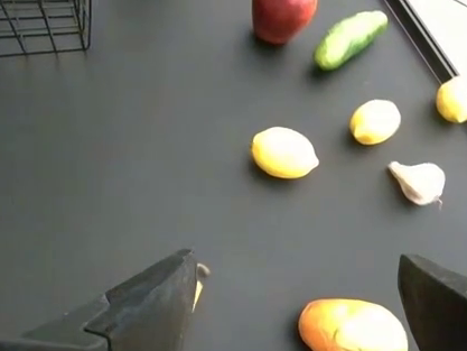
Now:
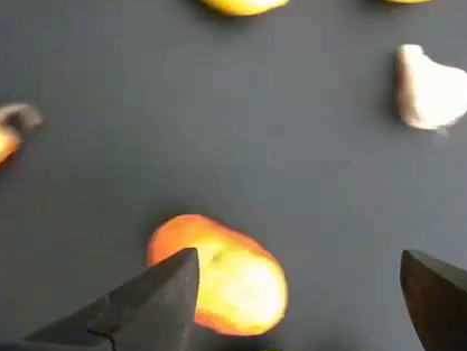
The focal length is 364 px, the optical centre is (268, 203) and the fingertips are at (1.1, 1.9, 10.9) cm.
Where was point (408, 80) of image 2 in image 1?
[402, 180]
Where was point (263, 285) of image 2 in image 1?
[386, 324]
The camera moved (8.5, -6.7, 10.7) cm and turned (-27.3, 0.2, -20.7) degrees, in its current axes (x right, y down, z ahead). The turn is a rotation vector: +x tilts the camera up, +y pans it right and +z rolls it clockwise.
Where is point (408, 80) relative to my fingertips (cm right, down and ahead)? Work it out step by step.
Same point in image 1: (402, 180)
Lens distortion: small
With the camera's turn undone = (402, 180) rotated by (27.3, -0.2, 20.7) degrees = (450, 50)
Parallax in x = 450 - 408 = 42 px
Pixels from centre = 450 - 268 = 182 px
Depth = (focal length × move right - pixels from centre × move ahead) / parallax = (364 × 8.5 - 182 × 10.7) / 42 = (3094 - 1947.4) / 42 = 1146.6 / 42 = 27.3 cm
Right of the camera = (x - centre x) × depth / focal length = (408 - 268) × 27.3 / 364 = 10.5 cm
Down from the camera = (y - centre y) × depth / focal length = (80 - 203) × 27.3 / 364 = -9.2 cm
Offset = (right, down, depth) - fingertips = (10.5, -9.2, 27.3) - (1.1, 1.9, 10.9) = (9.4, -11.1, 16.4) cm
Is that point where the fingertips would close? no
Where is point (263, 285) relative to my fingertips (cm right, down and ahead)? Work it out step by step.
Same point in image 1: (386, 324)
Lens distortion: small
With the camera's turn undone = (386, 324) rotated by (27.3, -0.2, 20.7) degrees = (360, 181)
Parallax in y = 181 - 285 = -104 px
Pixels from centre = 181 - 203 = -22 px
Depth = (focal length × move down - pixels from centre × move ahead) / parallax = (364 × (-6.7) - (-22) × 10.7) / (-104) = (-2438.8 - (-235.4)) / (-104) = -2203.4 / (-104) = 21.2 cm
Right of the camera = (x - centre x) × depth / focal length = (263 - 268) × 21.2 / 364 = -0.3 cm
Down from the camera = (y - centre y) × depth / focal length = (285 - 203) × 21.2 / 364 = 4.8 cm
Offset = (right, down, depth) - fingertips = (-0.3, 4.8, 21.2) - (1.1, 1.9, 10.9) = (-1.4, 2.9, 10.3) cm
Is that point where the fingertips would close? no
